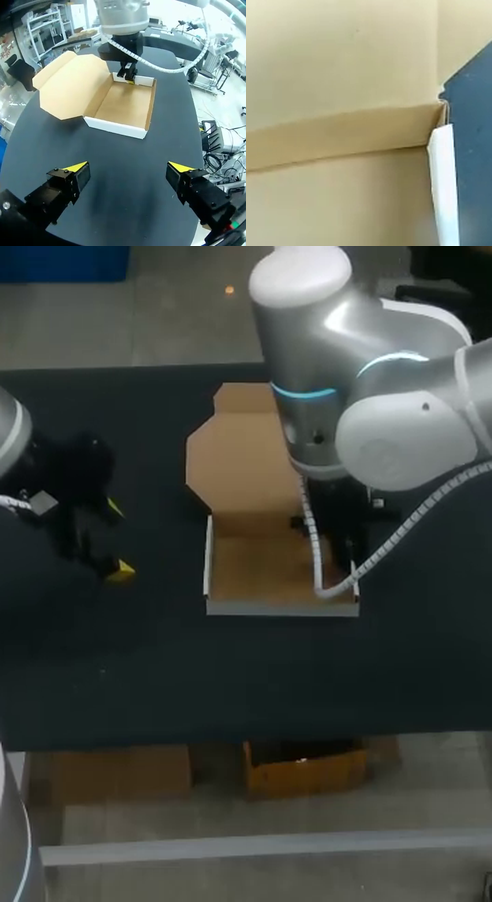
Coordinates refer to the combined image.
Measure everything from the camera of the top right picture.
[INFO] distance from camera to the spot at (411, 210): 9.9 cm.
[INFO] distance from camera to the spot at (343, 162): 10.7 cm.
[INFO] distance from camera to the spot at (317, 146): 10.7 cm.
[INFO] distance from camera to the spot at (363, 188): 10.4 cm.
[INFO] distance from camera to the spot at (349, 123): 10.3 cm.
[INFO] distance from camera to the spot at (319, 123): 10.3 cm.
